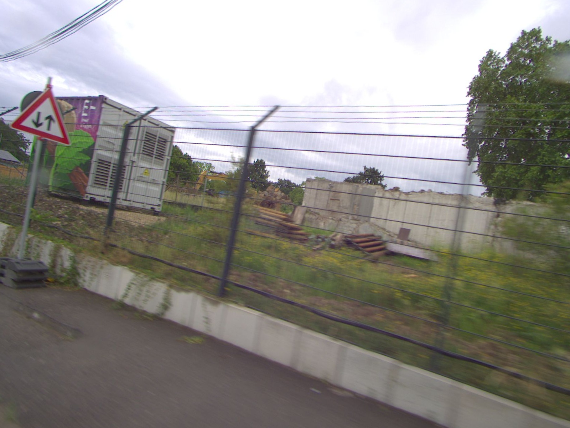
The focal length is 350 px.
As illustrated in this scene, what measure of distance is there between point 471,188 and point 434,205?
606 inches

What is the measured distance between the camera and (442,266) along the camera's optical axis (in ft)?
22.2

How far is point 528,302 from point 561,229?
2168 mm

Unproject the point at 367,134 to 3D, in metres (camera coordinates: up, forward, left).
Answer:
(0.77, 3.53, -0.84)

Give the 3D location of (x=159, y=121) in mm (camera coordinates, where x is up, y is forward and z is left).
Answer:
(2635, 10676, 3720)

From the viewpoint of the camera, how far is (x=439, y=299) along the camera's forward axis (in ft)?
14.8

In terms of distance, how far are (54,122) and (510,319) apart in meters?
6.99

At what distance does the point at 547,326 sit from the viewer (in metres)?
4.26

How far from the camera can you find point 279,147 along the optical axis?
411cm

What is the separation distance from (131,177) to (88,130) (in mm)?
1538

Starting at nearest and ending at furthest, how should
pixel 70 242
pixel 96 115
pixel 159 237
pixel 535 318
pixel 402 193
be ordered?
pixel 535 318, pixel 70 242, pixel 159 237, pixel 96 115, pixel 402 193

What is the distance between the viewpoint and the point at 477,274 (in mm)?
5102

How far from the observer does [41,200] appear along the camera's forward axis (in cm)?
884

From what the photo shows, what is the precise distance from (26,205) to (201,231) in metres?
4.27

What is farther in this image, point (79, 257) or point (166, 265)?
point (79, 257)

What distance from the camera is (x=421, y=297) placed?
472 cm

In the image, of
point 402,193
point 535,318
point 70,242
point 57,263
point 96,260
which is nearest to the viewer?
point 535,318

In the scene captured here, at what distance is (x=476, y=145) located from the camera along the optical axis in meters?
2.96

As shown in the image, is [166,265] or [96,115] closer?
[166,265]

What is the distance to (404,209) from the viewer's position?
1793 cm

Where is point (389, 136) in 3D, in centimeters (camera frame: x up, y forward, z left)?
(73, 342, -103)

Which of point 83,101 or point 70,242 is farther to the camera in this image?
point 83,101

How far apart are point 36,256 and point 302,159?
5280 mm
